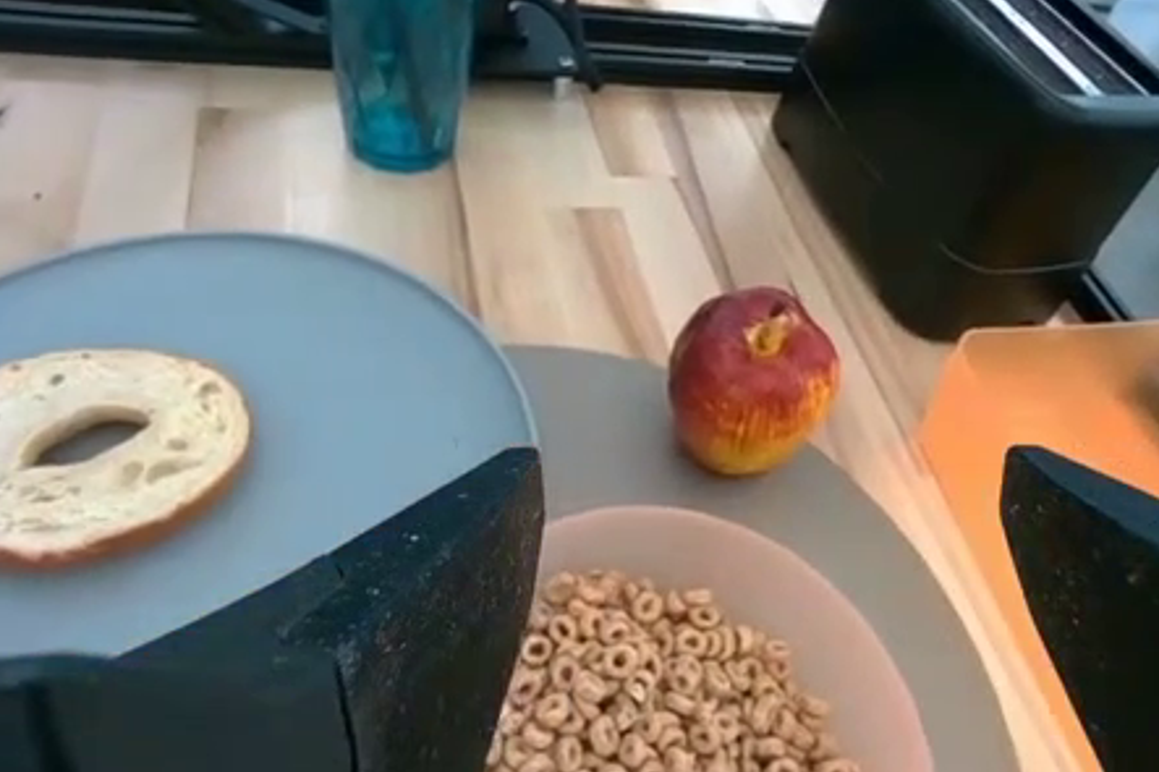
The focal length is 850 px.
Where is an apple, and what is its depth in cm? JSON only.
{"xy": [752, 357], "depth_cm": 35.4}
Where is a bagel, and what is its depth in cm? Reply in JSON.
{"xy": [32, 514], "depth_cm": 29.1}
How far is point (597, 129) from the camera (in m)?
0.57
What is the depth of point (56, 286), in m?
0.36
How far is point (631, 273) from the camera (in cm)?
48.2
